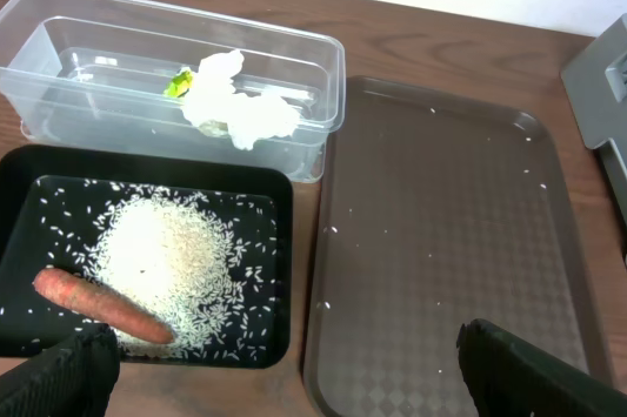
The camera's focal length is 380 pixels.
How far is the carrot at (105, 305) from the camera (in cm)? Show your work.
Real size ≈ 12.5 cm
Edges: (35, 277), (172, 333)
Size in the image = √((172 - 35)² + (333 - 277)²) = 148 px
Distance = focal length × real size / size in the image = 380 × 12.5 / 148 = 32.1 cm
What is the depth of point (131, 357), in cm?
32.1
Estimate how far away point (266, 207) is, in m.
0.41
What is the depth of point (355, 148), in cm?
46.0
